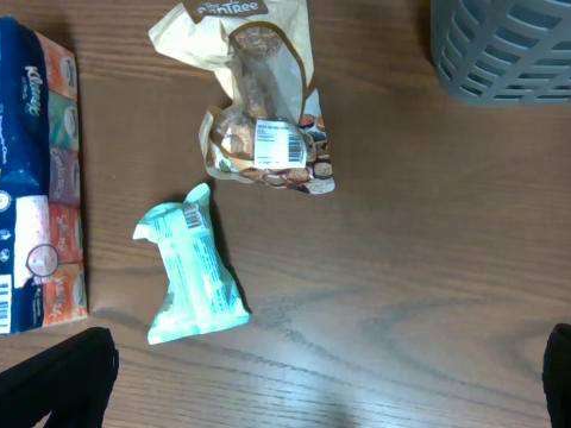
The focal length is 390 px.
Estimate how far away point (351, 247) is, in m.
0.349
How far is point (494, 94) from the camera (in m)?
0.299
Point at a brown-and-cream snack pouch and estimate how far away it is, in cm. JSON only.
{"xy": [262, 107], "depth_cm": 32.8}
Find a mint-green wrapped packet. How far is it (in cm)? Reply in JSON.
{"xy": [190, 272], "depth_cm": 32.1}
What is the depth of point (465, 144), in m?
0.345
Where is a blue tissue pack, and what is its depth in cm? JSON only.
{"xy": [20, 178], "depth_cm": 31.6}
